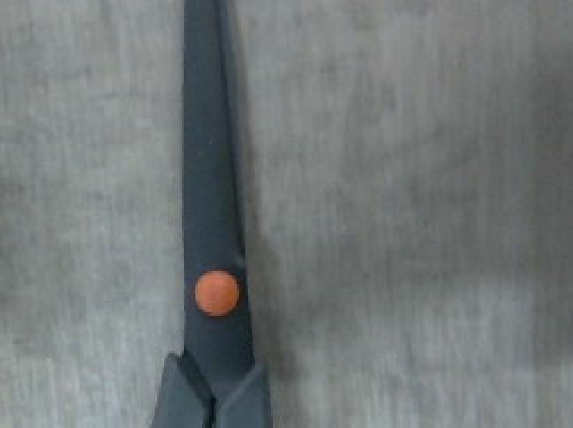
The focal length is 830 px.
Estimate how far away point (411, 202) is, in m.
0.192
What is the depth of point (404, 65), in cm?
19.0
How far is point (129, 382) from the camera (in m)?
0.198
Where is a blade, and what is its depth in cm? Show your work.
Position in the image: (218, 343)
Edge pixels: (183, 166), (237, 163)
Span in pixels = sqrt((237 - 183)^2 + (166 - 163)^2) = 54 px
Actual span: about 1.2 cm
Distance = focal length * actual span / span in pixels = 830 * 1.2 / 54 = 18.4 cm
